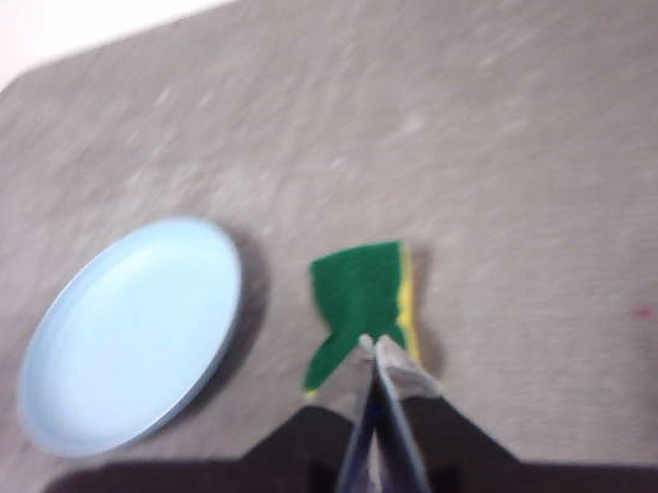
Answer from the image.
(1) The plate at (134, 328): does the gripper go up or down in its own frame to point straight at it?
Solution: Down
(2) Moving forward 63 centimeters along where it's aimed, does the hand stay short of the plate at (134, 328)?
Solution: No
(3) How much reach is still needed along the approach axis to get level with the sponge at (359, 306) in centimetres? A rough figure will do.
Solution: 19 centimeters
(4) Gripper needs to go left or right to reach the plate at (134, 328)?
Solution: Left
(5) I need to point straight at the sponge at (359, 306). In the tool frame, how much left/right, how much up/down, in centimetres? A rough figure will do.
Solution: Left 1 centimeter / down 8 centimeters
